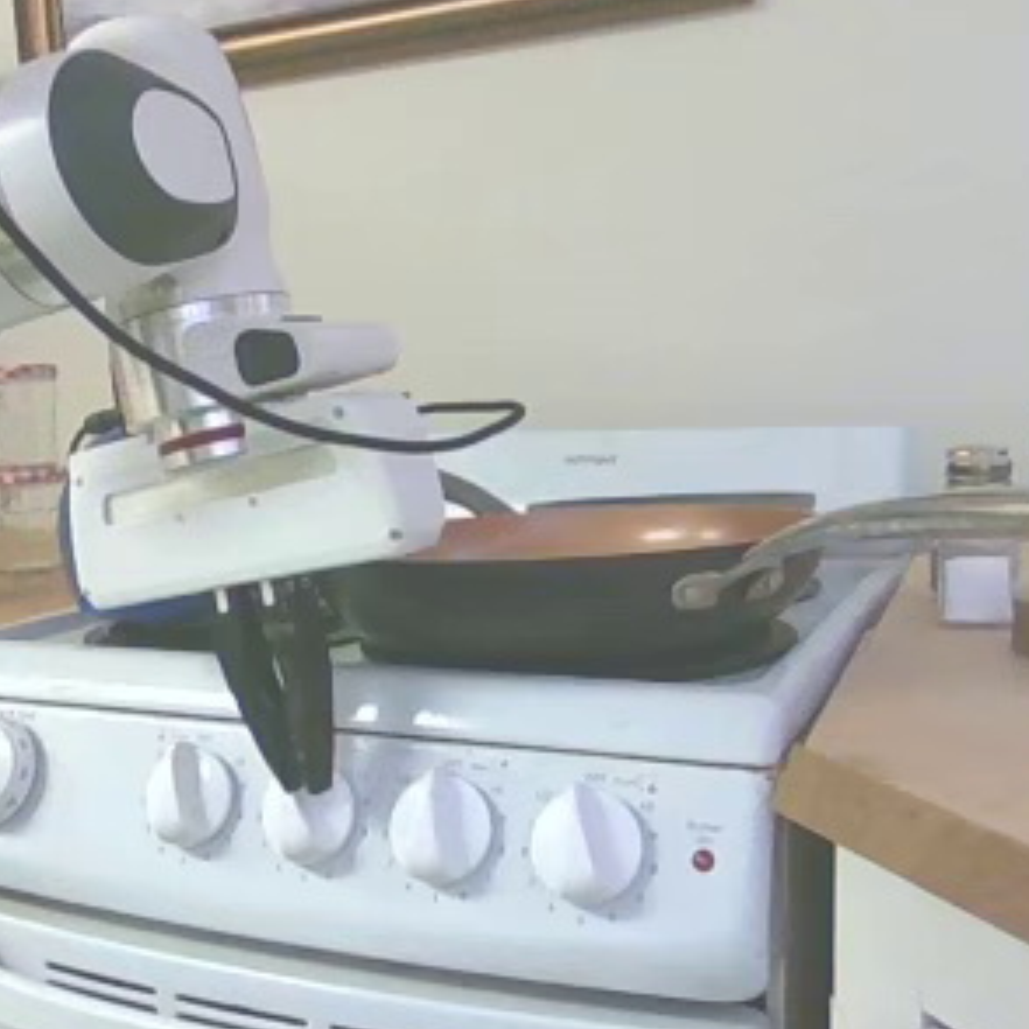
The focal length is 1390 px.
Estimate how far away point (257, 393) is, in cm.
58.7
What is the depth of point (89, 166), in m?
0.508
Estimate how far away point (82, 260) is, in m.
0.528
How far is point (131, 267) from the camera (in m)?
0.536
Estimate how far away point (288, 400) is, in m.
0.585
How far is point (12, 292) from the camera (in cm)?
54.5
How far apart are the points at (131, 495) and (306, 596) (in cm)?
10.2
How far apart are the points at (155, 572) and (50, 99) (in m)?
0.230
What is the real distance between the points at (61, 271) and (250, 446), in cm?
12.1
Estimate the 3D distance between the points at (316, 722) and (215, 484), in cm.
11.9
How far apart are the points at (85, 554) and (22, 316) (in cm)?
15.2
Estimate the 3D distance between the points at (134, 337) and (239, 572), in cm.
11.4
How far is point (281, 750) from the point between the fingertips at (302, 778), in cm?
1.8
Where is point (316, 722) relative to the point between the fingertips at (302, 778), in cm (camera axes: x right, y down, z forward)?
0.7, -2.7, -0.6
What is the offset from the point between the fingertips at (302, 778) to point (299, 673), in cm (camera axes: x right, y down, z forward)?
-0.1, -5.1, -1.8
